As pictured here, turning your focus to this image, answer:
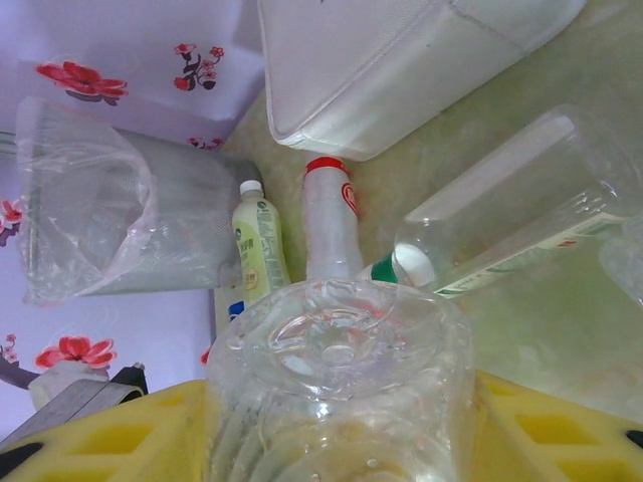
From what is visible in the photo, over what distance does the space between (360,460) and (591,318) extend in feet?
0.67

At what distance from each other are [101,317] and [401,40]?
70.9 cm

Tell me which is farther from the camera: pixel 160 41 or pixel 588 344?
pixel 160 41

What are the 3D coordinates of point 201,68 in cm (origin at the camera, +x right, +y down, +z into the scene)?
(-18.7, -26.4, 59.2)

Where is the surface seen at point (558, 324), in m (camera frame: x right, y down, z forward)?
(0.143, 0.051, 0.238)

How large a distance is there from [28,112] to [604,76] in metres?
0.55

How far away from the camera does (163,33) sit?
52.4 cm

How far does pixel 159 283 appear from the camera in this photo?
0.53 metres

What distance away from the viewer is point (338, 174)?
1.274 ft

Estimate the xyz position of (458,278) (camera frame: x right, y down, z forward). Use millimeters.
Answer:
(81, 22, 236)

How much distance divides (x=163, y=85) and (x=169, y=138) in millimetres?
148

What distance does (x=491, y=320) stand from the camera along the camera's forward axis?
274mm

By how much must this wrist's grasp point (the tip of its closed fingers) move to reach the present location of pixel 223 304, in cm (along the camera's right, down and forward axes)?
(-18.3, 7.7, 61.1)

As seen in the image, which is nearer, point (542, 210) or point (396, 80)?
point (542, 210)

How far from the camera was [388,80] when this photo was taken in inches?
10.45

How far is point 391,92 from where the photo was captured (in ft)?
0.92

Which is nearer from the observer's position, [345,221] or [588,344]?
[588,344]

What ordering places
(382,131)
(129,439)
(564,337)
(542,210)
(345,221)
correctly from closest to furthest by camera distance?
(129,439) < (542,210) < (564,337) < (382,131) < (345,221)

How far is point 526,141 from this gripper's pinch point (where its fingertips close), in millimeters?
166

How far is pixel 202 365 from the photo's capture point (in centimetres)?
78.7

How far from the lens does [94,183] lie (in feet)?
1.38

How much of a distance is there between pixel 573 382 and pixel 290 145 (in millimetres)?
274

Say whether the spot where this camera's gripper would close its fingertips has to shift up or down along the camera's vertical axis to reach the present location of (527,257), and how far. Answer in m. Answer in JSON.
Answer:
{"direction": "up", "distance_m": 0.028}

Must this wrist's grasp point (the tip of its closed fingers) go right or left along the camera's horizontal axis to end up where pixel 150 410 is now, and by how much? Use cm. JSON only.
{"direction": "left", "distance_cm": 3.5}

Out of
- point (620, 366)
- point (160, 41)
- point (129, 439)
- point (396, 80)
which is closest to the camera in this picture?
point (129, 439)

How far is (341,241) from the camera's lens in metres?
0.36

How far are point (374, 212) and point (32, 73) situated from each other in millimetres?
552
